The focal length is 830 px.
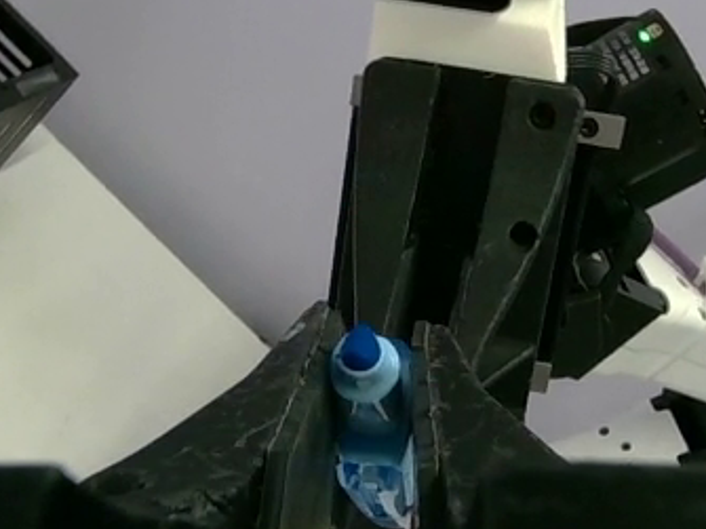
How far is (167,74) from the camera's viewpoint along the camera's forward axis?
0.784m

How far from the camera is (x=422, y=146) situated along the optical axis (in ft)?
0.724

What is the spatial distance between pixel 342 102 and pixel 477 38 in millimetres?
528

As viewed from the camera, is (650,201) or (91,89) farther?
(91,89)

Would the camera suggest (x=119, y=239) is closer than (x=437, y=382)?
No

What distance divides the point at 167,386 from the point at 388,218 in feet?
1.729

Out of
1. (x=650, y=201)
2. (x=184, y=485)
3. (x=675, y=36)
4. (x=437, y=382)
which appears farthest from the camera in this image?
(x=650, y=201)

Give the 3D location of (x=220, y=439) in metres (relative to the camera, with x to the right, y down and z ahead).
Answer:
(-0.014, 0.019, 0.090)

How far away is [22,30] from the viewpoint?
2.058ft

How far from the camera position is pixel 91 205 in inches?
30.36

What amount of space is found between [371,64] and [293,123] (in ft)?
1.830

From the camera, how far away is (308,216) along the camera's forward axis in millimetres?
813

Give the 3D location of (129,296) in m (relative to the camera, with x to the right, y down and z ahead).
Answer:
(-0.194, 0.027, 0.738)

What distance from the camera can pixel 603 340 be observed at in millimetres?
355

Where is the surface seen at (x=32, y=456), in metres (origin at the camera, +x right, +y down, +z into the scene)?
(-0.216, 0.129, 0.576)

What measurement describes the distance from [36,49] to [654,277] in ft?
1.579

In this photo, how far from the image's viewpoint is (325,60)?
741mm

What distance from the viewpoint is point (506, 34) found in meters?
0.232

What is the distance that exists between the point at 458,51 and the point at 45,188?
58.6 centimetres

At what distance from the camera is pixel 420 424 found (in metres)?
0.095

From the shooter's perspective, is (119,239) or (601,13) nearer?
(601,13)

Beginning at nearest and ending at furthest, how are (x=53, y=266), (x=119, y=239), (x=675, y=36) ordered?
(x=675, y=36) < (x=53, y=266) < (x=119, y=239)

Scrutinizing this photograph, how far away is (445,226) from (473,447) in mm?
147
